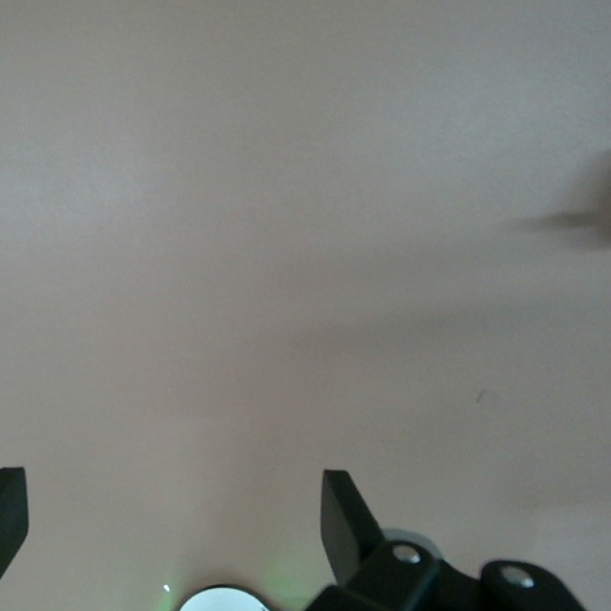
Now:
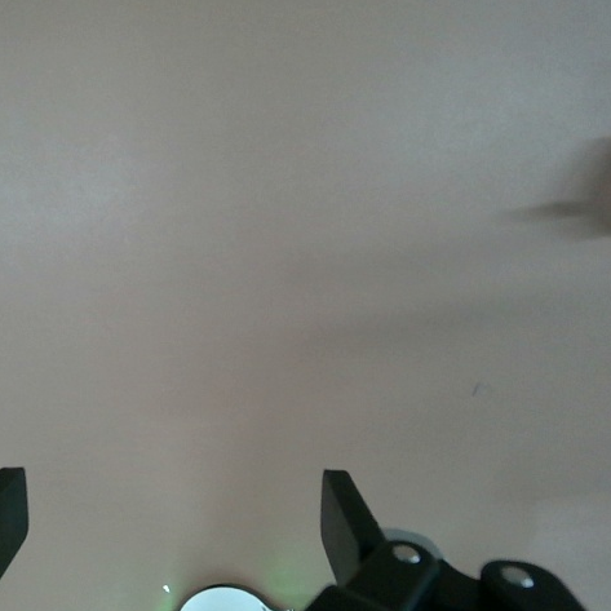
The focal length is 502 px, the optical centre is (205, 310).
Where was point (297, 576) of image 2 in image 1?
[297, 578]
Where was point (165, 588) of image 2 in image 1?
[165, 587]
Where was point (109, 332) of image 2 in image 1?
[116, 331]
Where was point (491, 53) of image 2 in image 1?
[506, 62]
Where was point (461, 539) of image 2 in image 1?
[461, 544]
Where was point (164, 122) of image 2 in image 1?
[178, 121]
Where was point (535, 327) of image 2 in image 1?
[541, 336]
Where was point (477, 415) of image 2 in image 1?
[480, 421]
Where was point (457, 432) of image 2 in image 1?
[461, 438]
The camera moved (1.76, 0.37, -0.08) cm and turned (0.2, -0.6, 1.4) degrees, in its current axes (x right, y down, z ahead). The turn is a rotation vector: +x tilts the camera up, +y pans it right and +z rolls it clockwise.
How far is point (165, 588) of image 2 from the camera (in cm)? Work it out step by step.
Match in image 1: (165, 587)
Lens distortion: small
Corrected for the turn = (165, 587) rotated by (-0.2, 0.6, -1.4) degrees = (177, 590)
Parallax in x = 177 - 165 = 12 px
Pixels from centre = 177 - 205 = -28 px
Depth = (focal length * move right - pixels from centre * move ahead) / parallax = (502 * 1.76 - (-28) * (-0.08)) / 12 = (883.52 - 2.24) / 12 = 881.28 / 12 = 73.4 cm
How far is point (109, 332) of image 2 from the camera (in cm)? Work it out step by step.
Match in image 1: (116, 331)
Lens distortion: small
Corrected for the turn = (116, 331) rotated by (-0.2, 0.6, -1.4) degrees = (122, 335)
Parallax in x = 122 - 109 = 13 px
Pixels from centre = 122 - 205 = -83 px
Depth = (focal length * move right - pixels from centre * move ahead) / parallax = (502 * 1.76 - (-83) * (-0.08)) / 13 = (883.52 - 6.64) / 13 = 876.88 / 13 = 67.5 cm
